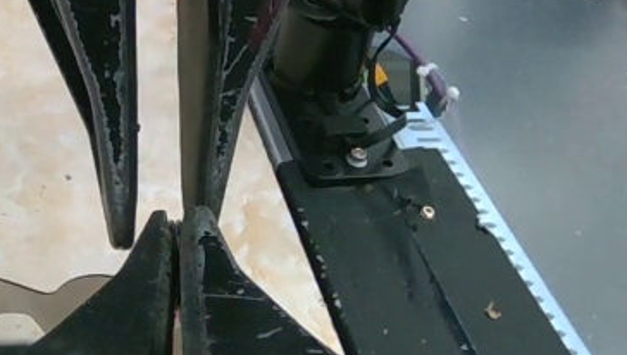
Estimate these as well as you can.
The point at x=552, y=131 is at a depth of 22.5 in.
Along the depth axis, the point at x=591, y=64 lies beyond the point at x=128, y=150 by 20.1 in.
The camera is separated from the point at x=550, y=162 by 21.3 in.
